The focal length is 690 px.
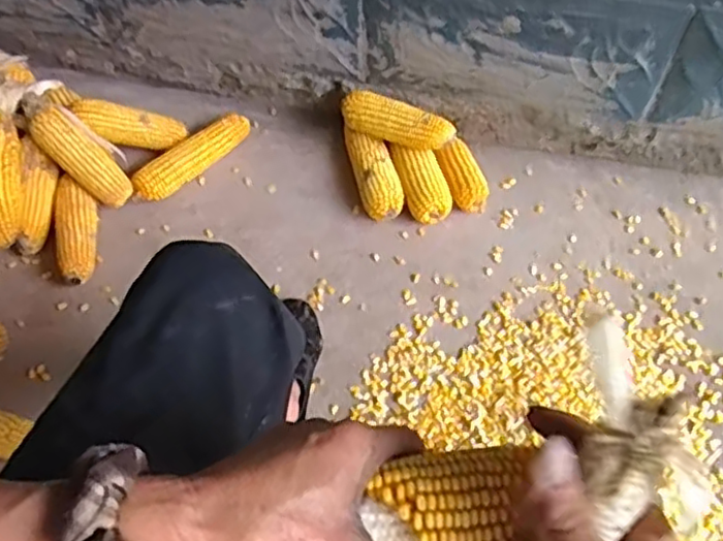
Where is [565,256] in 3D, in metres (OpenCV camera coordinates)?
(0.300, -0.021, 1.015)

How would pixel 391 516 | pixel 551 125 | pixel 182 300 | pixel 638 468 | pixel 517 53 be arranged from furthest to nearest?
pixel 551 125, pixel 517 53, pixel 182 300, pixel 391 516, pixel 638 468

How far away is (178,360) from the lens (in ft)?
1.436

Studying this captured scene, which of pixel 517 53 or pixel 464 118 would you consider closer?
pixel 517 53

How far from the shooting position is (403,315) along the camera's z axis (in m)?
0.980

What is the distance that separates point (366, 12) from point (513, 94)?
24.4cm

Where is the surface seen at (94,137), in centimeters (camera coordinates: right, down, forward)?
(-38.6, -19.2, 99.9)

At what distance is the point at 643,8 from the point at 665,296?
39.7cm

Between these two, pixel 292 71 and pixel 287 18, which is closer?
pixel 287 18

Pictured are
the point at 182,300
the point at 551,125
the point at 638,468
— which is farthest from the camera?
the point at 551,125

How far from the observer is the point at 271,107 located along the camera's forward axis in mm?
1150

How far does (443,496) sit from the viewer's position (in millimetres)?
307

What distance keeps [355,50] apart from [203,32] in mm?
241

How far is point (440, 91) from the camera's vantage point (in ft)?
3.365

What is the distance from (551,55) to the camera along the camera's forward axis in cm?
91.2

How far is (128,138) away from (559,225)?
67.6 centimetres

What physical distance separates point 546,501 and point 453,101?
86.1cm

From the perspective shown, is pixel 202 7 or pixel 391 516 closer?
pixel 391 516

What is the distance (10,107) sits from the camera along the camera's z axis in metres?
1.013

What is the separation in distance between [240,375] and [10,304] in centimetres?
68.5

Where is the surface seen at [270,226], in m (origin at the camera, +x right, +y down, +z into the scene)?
(-0.140, -0.067, 1.055)

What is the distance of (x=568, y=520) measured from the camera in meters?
0.261

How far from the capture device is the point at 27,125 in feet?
3.312
